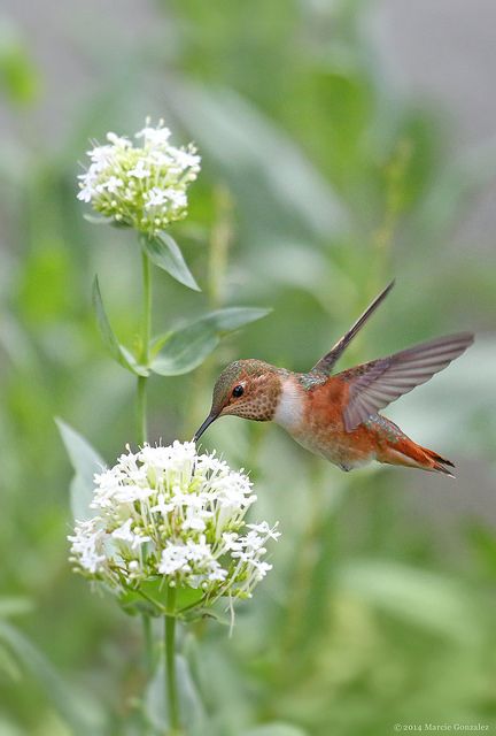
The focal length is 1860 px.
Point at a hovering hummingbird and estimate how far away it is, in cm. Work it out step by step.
Pixel: (339, 399)
Endpoints: (212, 404), (472, 342)
Apparent size = √((472 - 212)² + (404 - 342)²) = 267 px
Real size ≈ 8.1 cm
Distance = focal length · real size / apparent size = 1860 · 8.1 / 267 = 56.4 cm
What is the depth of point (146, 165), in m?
0.572
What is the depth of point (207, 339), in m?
0.579
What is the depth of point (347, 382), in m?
0.567
